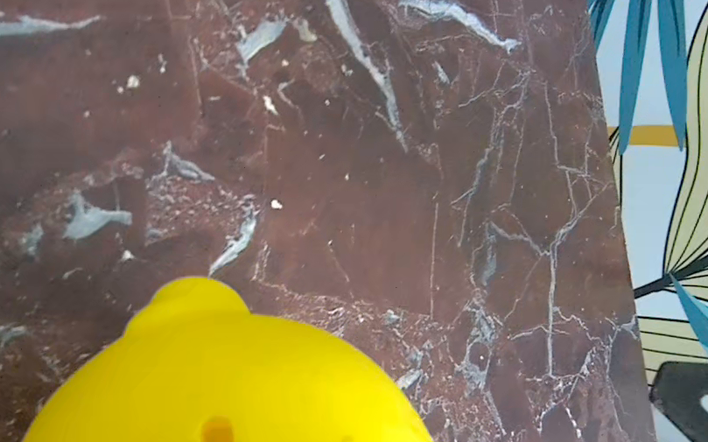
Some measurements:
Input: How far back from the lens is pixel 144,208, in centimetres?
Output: ~20.8 cm.
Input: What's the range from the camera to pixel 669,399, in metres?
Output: ~0.222 m.
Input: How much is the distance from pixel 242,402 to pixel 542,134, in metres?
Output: ~0.394 m.
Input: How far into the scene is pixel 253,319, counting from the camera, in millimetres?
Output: ~114 mm.
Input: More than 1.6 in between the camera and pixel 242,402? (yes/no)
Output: Yes.
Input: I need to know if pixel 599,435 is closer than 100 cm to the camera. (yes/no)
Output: Yes.
